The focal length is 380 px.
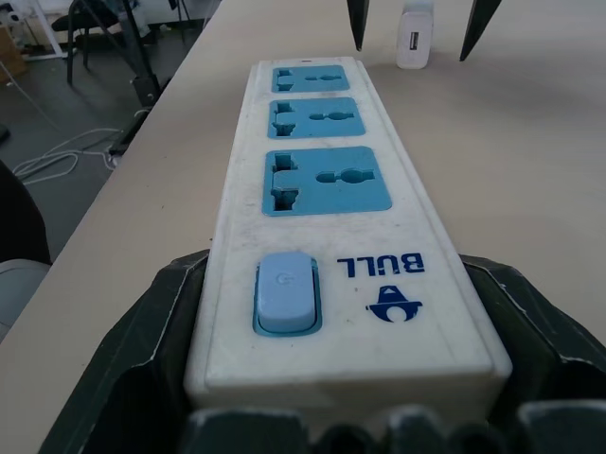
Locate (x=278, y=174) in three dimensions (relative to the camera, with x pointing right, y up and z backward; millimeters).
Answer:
(-5, 15, -106)

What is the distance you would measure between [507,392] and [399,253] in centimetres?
3.1

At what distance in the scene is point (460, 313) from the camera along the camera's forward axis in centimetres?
6.7

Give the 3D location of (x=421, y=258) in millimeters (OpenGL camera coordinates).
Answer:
(26, -7, -77)

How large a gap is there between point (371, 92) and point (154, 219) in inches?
4.13

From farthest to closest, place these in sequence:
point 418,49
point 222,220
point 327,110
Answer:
point 418,49, point 327,110, point 222,220

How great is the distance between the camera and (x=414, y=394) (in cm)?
6.3

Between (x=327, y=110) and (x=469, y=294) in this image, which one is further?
(x=327, y=110)

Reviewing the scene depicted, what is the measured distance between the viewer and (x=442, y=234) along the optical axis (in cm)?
8.4

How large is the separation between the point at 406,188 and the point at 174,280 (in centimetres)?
6.2

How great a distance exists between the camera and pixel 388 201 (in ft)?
0.31

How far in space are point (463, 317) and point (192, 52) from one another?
13.81 inches

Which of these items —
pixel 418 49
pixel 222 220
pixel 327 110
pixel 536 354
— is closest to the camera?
pixel 536 354

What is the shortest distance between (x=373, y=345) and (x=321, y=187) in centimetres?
4.8

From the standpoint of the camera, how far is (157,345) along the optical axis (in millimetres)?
60

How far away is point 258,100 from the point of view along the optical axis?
15.1 cm

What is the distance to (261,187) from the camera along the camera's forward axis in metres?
0.10

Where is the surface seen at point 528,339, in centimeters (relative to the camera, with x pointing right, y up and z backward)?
(3.8, -1.9, -6.1)

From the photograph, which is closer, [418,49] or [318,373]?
[318,373]

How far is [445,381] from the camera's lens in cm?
6.1

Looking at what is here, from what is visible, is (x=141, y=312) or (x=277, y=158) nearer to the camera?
(x=141, y=312)

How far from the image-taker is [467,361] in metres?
0.06
